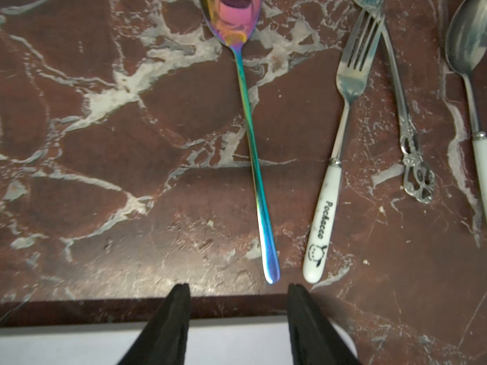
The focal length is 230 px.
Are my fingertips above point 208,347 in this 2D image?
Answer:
Yes.
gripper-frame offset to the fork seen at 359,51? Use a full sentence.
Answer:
Move the gripper 85 mm to the right, 81 mm up and 119 mm forward.
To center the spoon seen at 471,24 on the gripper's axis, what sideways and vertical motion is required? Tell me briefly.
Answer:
Just 157 mm to the right and 97 mm up.
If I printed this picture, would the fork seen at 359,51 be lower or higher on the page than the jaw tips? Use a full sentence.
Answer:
The fork seen at 359,51 is higher in the picture.
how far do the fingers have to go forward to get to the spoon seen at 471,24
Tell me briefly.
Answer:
That'd be 118 mm.
